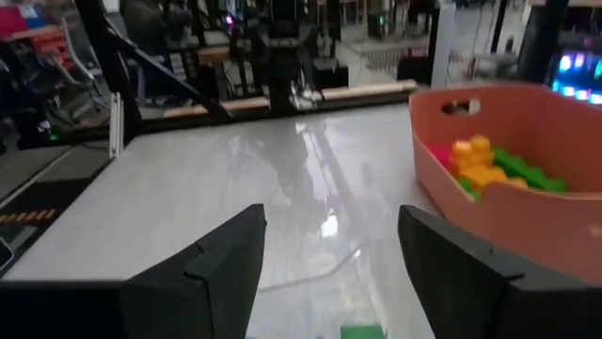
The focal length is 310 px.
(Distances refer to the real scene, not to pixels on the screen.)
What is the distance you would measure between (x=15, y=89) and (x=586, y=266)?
40.46 inches

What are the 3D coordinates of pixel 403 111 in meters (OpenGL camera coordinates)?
(0.244, 0.139, -0.719)

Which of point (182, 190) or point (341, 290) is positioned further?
point (182, 190)

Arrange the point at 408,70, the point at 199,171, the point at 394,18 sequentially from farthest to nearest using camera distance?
the point at 394,18 → the point at 408,70 → the point at 199,171

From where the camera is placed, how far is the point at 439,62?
101.40 inches

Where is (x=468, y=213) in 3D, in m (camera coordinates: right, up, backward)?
(0.171, -0.043, -0.308)

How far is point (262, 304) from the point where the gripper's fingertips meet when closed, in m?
0.229

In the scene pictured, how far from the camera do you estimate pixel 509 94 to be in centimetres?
43.3

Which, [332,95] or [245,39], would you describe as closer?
[245,39]

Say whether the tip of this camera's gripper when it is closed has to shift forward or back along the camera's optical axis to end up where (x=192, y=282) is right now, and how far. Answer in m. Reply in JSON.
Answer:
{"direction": "back", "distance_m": 0.052}

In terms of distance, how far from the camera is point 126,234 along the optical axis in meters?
0.420

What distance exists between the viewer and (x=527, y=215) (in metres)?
0.244

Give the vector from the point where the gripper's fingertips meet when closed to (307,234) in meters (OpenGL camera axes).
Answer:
(-0.002, -0.061, -0.276)

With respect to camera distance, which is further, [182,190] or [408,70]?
[408,70]

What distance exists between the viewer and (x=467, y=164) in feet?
1.371

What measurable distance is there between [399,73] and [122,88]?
9.916 feet

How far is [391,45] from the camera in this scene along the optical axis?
439.7cm

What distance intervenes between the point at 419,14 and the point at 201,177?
15.996 ft

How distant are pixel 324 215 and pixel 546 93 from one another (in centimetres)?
34.2

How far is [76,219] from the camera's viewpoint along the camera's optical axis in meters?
0.461

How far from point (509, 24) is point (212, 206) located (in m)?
4.469

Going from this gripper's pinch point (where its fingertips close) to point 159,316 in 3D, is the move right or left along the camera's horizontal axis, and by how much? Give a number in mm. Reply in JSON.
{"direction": "left", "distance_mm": 31}

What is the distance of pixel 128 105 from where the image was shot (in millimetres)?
712

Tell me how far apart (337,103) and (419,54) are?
2.873 meters

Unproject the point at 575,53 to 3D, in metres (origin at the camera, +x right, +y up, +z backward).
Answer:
(2.368, 1.010, -2.611)

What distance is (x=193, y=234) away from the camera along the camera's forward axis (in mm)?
406

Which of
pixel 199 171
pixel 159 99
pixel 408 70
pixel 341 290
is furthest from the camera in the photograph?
pixel 408 70
